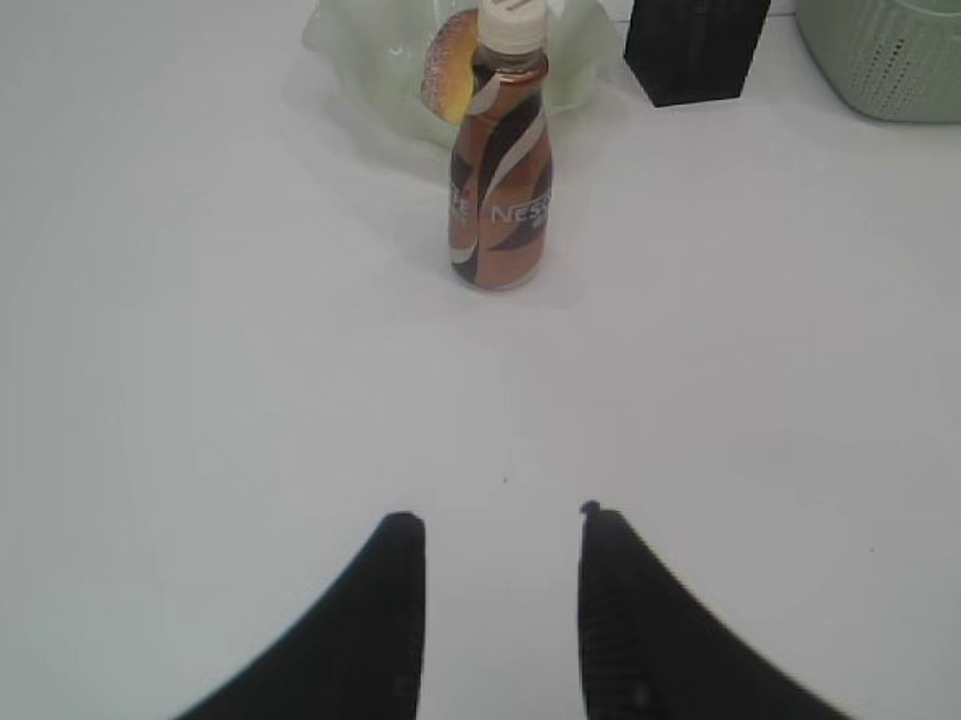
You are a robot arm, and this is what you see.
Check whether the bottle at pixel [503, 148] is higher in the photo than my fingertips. yes
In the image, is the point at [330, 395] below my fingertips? no
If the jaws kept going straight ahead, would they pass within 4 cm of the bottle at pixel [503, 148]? yes
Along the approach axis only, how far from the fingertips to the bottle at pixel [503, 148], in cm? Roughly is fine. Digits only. 31
